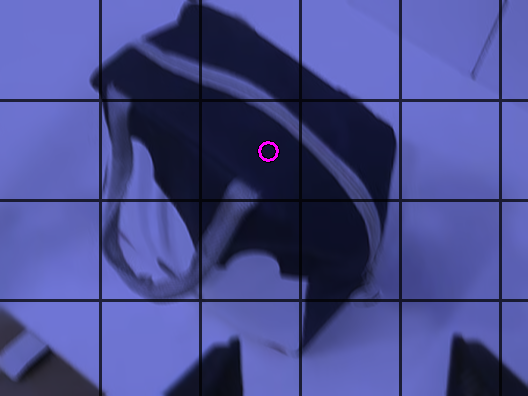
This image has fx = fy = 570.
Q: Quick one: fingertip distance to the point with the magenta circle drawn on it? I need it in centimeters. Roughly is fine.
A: 26 centimeters.
